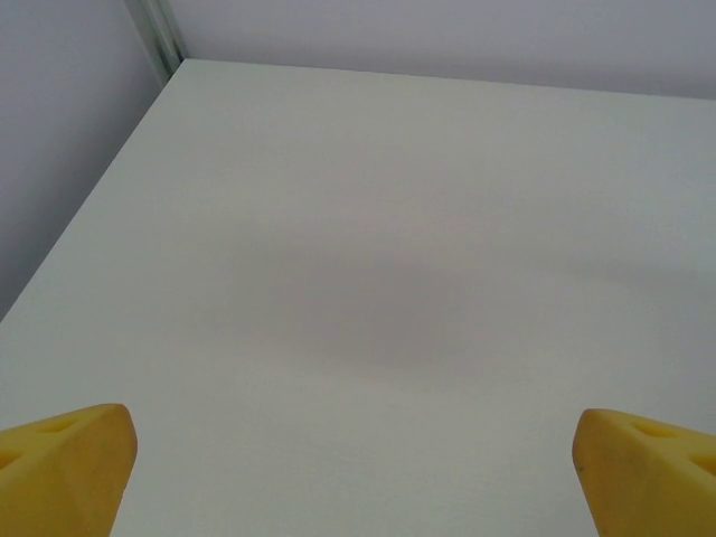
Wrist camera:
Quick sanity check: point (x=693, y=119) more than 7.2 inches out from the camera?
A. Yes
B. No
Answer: A
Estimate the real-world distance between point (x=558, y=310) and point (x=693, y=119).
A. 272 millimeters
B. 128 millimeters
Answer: A
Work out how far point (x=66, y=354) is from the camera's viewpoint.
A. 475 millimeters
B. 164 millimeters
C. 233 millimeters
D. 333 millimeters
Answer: D
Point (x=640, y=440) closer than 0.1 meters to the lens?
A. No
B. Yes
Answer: B
